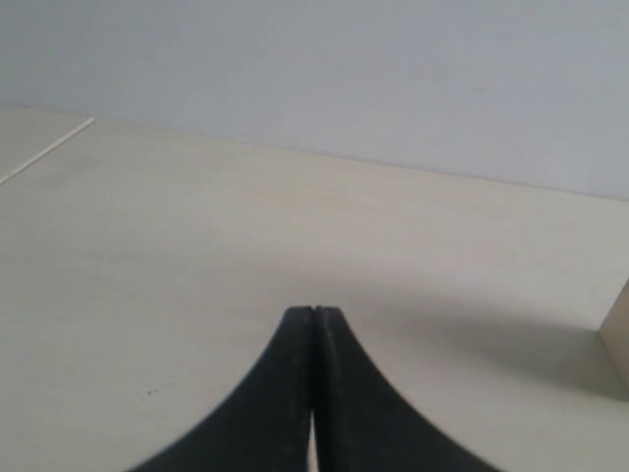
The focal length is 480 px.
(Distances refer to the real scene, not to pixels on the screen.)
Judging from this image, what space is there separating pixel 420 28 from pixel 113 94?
0.424 m

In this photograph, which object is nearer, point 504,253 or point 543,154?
point 504,253

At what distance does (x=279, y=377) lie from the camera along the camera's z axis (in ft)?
0.273

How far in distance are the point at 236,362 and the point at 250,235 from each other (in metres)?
0.167

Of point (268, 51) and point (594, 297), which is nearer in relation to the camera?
point (594, 297)

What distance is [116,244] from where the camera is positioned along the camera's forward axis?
452 millimetres

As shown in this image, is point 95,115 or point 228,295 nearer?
point 228,295

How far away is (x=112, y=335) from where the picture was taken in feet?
1.169

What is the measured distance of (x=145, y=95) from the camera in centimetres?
67.8

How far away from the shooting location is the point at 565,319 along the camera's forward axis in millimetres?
438

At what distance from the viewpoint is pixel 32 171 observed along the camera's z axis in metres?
0.549

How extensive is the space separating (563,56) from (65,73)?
64.5 cm

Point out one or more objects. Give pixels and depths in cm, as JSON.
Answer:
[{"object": "large pale cube", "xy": [618, 333], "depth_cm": 39.8}]

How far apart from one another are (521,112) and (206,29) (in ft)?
1.351

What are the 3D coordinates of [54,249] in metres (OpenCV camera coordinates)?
(-0.230, 0.031, 0.436)

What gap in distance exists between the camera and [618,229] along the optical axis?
60.1 cm

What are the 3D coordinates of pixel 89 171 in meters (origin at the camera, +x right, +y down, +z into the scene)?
(-0.259, -0.050, 0.567)

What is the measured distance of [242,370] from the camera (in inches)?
13.46
